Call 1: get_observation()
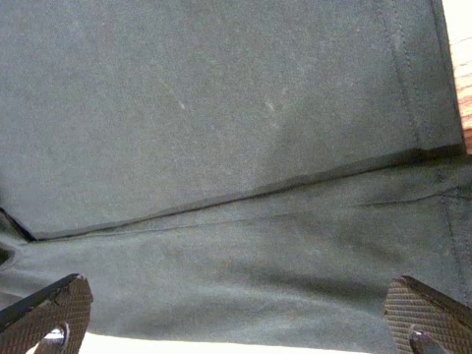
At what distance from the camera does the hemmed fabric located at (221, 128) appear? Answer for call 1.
~197 mm

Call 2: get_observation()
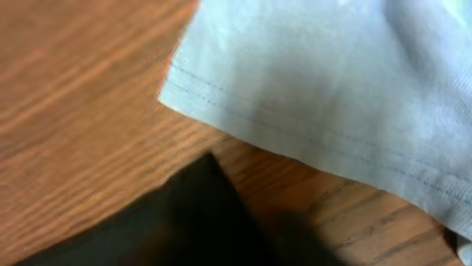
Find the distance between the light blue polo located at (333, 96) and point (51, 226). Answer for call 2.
~145 mm

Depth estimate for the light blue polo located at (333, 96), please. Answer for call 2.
~90 mm

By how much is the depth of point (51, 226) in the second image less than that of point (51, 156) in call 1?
164 mm

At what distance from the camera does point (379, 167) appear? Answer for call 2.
~89 mm

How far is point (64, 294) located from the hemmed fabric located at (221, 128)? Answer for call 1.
~135 mm

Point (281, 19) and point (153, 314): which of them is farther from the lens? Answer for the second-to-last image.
point (153, 314)

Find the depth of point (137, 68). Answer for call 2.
~106 mm

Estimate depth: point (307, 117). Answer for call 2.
~93 mm

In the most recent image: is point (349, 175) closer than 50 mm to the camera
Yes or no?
no

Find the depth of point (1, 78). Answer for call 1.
~278 mm

